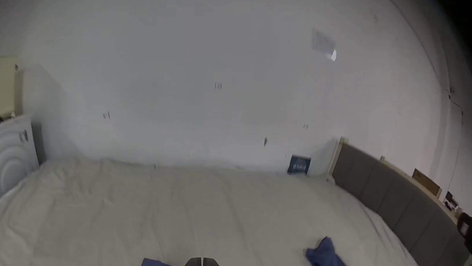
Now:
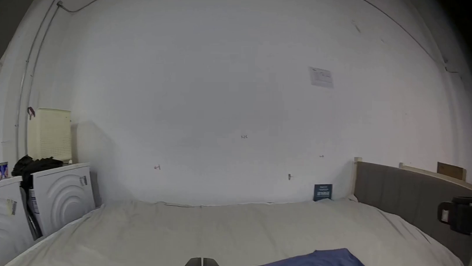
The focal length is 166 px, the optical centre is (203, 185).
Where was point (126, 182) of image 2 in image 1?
[72, 134]
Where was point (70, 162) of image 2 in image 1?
[12, 115]
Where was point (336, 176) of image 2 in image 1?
[317, 151]
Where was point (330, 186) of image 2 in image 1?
[309, 160]
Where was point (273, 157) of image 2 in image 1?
[250, 116]
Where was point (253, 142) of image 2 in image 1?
[228, 94]
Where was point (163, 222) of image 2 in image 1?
[104, 189]
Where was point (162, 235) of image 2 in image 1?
[98, 212]
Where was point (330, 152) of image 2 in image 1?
[316, 125]
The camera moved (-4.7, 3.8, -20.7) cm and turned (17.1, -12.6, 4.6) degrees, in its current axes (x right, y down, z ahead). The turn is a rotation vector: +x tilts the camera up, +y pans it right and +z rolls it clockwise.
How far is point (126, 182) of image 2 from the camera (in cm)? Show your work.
In image 1: (72, 134)
Lens distortion: too large to triangulate
Depth ~ 129.5 cm
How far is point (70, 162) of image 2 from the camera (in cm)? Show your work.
In image 1: (12, 115)
Lens distortion: too large to triangulate
Depth ~ 117.2 cm
